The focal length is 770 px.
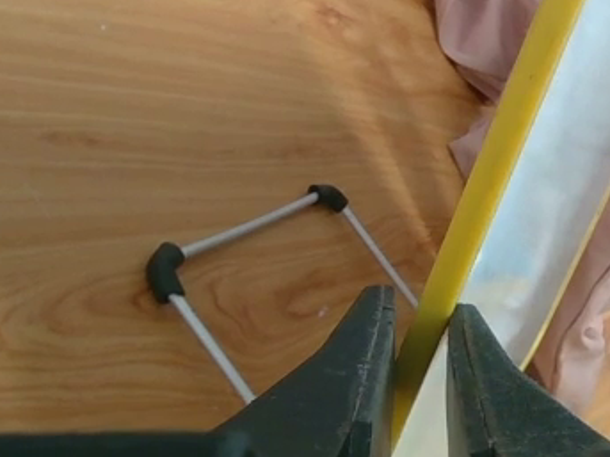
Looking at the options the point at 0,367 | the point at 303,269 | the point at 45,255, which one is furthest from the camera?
the point at 303,269

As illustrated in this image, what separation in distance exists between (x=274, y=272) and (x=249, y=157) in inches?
2.52

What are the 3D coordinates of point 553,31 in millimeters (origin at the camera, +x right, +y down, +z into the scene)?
(39, -31, 116)

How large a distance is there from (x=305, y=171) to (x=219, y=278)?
112mm

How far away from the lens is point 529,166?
0.140 metres

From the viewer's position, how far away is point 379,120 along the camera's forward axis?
52.8cm

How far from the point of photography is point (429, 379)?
14.0 centimetres

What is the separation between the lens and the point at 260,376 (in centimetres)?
32.2

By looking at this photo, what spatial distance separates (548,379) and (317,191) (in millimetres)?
215

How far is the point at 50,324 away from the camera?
26.1 centimetres

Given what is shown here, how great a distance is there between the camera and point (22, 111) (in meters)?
0.293

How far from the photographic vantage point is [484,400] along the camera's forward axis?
0.291ft

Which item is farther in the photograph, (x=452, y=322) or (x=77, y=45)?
(x=77, y=45)

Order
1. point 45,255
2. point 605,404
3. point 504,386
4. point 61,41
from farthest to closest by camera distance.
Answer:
point 605,404
point 61,41
point 45,255
point 504,386

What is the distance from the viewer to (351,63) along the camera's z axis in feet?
1.761

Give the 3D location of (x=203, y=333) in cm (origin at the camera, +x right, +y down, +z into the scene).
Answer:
(-3.7, 4.0, 30.2)

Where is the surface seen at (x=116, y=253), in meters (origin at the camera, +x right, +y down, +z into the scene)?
(-0.067, 0.009, 0.296)

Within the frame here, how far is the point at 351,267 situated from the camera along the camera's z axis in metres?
0.413

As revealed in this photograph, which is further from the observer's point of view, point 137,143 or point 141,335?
point 137,143

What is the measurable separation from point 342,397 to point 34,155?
0.739 ft

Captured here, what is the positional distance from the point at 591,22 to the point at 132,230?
0.688 ft

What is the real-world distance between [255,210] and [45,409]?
15.3 centimetres

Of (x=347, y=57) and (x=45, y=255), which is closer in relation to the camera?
(x=45, y=255)
